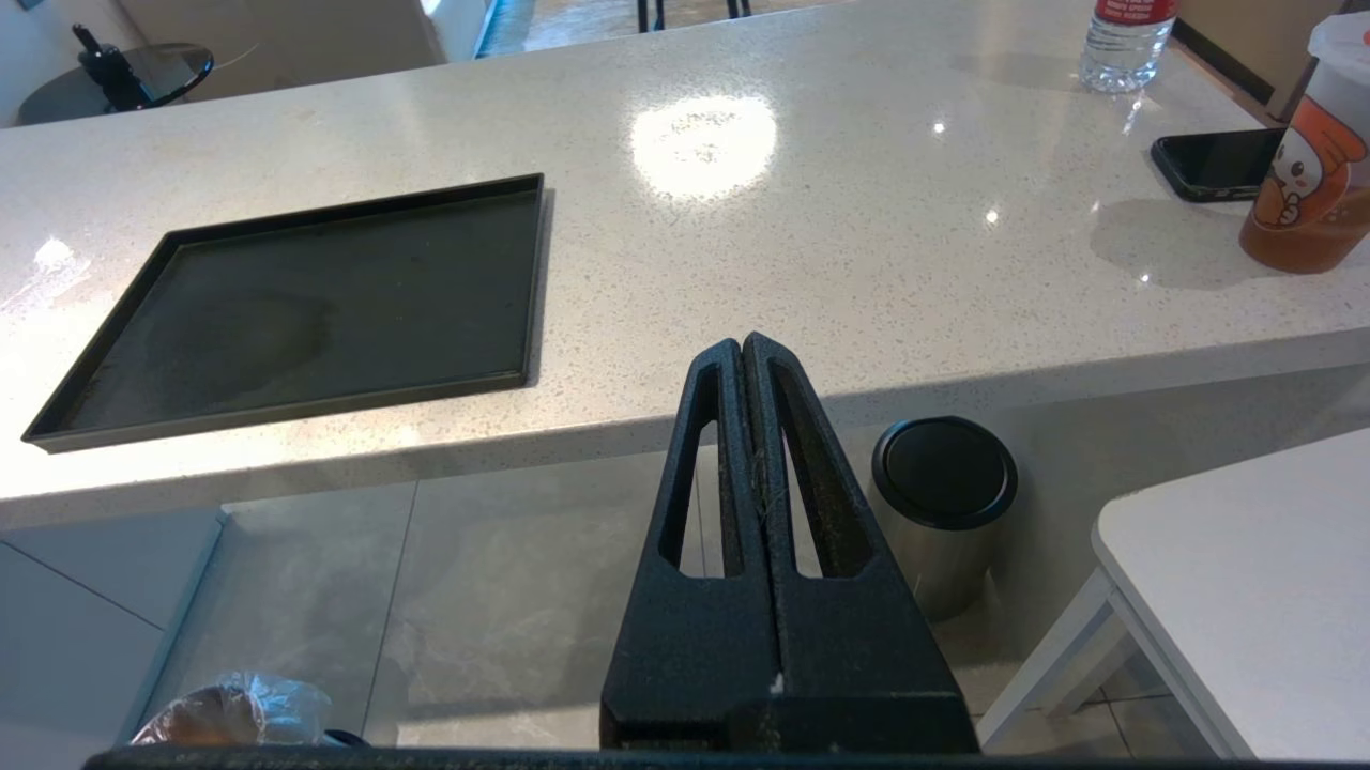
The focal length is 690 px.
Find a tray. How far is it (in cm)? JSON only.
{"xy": [339, 308], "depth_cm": 53.2}
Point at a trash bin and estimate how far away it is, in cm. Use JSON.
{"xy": [944, 472], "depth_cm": 97.5}
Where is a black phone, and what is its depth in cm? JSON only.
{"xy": [1215, 164], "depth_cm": 51.6}
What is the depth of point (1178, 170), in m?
0.516
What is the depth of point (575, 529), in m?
1.320
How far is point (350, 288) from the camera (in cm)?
54.7
